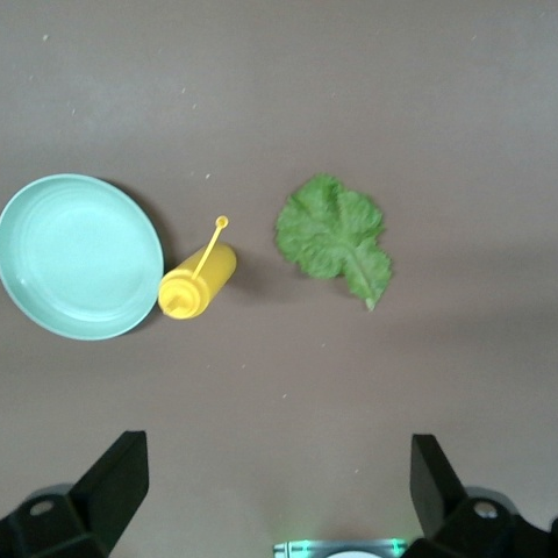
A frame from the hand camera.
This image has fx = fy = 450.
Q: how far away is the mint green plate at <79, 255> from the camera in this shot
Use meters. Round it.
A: 0.54
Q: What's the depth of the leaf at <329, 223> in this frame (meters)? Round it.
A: 0.52
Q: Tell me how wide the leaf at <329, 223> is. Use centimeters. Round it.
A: 14
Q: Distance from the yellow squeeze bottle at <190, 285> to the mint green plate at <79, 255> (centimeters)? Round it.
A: 23
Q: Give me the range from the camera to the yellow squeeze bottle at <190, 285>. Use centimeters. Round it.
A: 40
